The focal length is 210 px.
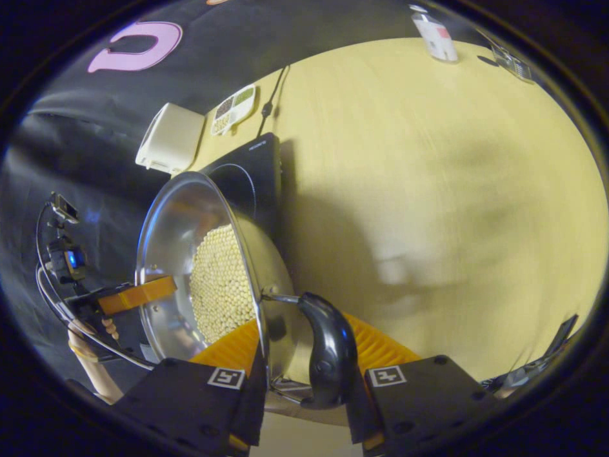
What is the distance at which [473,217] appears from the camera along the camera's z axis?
17.9 centimetres

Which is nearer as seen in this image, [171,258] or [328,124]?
[171,258]

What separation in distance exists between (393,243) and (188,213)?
0.819ft

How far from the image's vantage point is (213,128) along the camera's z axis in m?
0.462

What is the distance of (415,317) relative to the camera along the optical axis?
0.199m

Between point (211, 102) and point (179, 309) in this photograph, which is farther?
point (211, 102)

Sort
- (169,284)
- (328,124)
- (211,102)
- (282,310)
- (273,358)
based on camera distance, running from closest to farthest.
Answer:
(273,358), (282,310), (169,284), (328,124), (211,102)

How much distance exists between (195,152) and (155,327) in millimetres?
533

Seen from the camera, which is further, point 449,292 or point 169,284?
point 169,284

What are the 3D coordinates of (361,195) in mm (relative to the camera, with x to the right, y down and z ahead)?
(75, -49, 260)

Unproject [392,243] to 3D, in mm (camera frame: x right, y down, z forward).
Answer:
(105, 20, 231)

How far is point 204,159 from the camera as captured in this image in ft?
1.598

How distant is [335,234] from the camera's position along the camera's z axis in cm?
27.4

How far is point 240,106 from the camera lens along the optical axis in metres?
0.414

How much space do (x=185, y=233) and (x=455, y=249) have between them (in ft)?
1.081

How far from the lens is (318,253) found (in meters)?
0.282

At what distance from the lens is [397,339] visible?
20.4cm

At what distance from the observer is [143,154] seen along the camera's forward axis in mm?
390

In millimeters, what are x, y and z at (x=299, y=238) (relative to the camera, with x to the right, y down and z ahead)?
(-7, 17, 302)

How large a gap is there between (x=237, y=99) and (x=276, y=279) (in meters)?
0.548

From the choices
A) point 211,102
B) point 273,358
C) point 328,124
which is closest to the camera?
point 273,358

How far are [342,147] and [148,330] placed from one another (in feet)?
1.405

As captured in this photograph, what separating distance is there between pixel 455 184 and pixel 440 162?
0.036 metres
